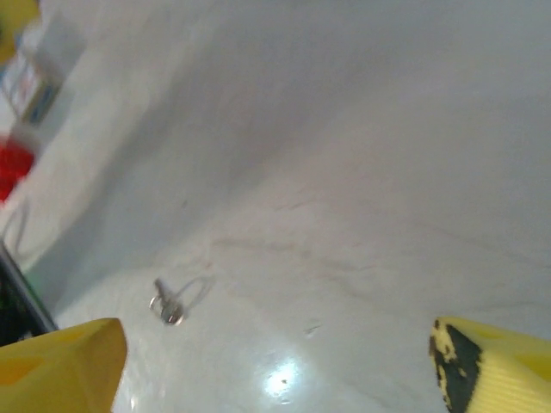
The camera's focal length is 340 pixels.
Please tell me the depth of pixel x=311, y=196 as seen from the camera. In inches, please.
About 8.7 inches.

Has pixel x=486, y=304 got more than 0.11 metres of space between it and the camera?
yes

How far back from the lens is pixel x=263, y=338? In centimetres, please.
Close to 22.2 centimetres.

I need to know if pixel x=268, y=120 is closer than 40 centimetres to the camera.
yes

